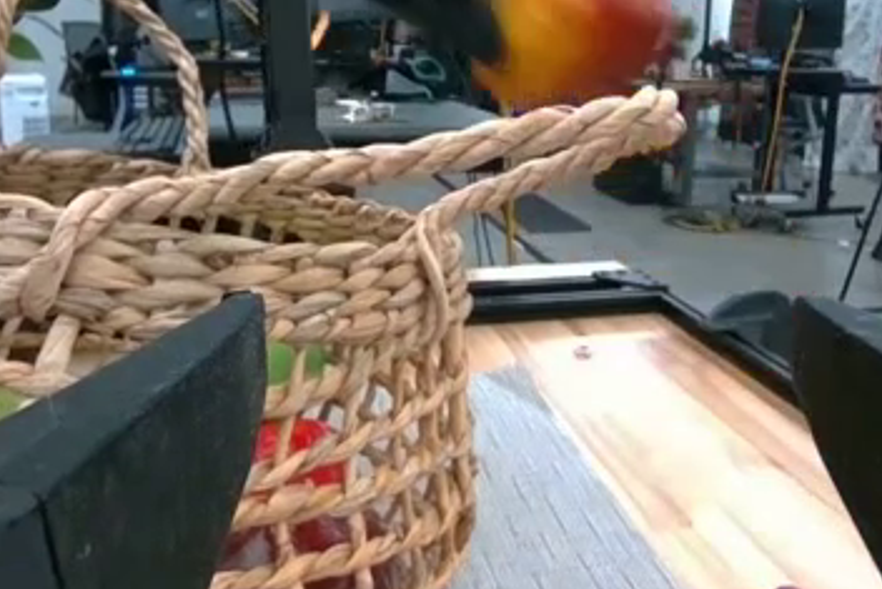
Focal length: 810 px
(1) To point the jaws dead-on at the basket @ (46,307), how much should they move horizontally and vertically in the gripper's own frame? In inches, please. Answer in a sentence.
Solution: Shift 4.3 inches to the left and 1.5 inches down.
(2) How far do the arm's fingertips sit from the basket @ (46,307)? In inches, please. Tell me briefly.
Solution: 5.4 inches.
